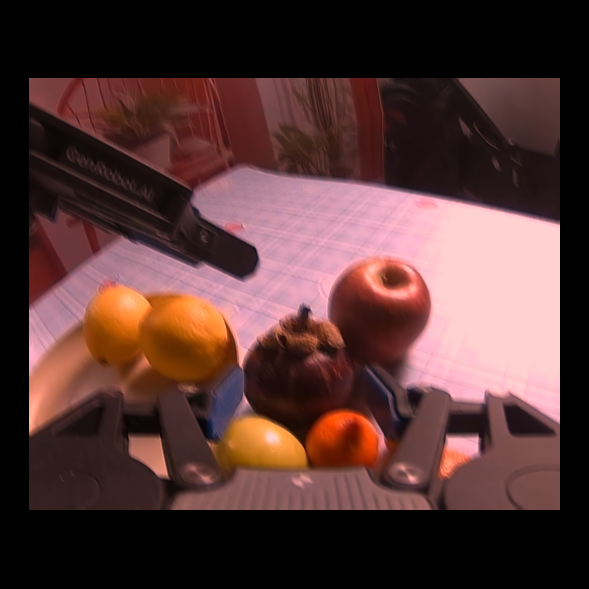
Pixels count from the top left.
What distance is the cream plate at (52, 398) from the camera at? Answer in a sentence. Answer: The distance from the camera to the cream plate at (52, 398) comes out to 22.8 centimeters.
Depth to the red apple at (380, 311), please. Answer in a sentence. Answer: The range from the camera to the red apple at (380, 311) is 19.2 centimeters.
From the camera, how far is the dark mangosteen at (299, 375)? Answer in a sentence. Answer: The distance between the lens and the dark mangosteen at (299, 375) is 17.3 centimeters.
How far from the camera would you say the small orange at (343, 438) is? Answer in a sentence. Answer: The z-distance from the camera to the small orange at (343, 438) is 15.1 centimeters.
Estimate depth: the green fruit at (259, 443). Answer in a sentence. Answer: Seen from the camera, the green fruit at (259, 443) lies at a depth of 14.5 centimeters.
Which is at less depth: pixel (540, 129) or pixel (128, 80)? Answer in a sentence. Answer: From the camera's viewpoint, the closer of pixel (540, 129) and pixel (128, 80) is pixel (128, 80).
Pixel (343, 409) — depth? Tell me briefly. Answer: From the lens, pixel (343, 409) is about 18.7 centimeters away.
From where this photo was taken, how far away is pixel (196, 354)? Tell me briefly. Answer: From the lens, pixel (196, 354) is about 21.0 centimeters away.
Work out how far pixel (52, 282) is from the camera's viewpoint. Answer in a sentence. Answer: In this image, the depth of pixel (52, 282) is roughly 78.6 centimeters.
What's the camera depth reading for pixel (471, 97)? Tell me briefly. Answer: The range from the camera to pixel (471, 97) is 82.6 centimeters.
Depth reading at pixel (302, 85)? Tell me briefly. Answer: The depth of pixel (302, 85) is 87.3 centimeters.
